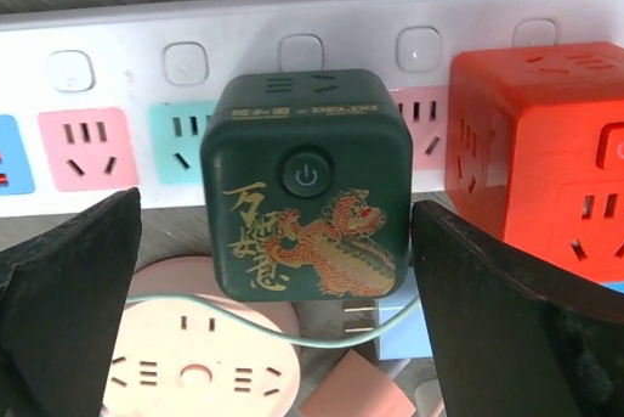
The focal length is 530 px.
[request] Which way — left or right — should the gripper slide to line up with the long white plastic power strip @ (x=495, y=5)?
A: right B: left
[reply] A
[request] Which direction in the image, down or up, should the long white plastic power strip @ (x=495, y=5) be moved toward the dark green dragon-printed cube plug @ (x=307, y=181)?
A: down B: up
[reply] A
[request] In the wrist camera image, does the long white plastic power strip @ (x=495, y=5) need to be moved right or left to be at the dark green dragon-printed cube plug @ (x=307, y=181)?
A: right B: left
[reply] B
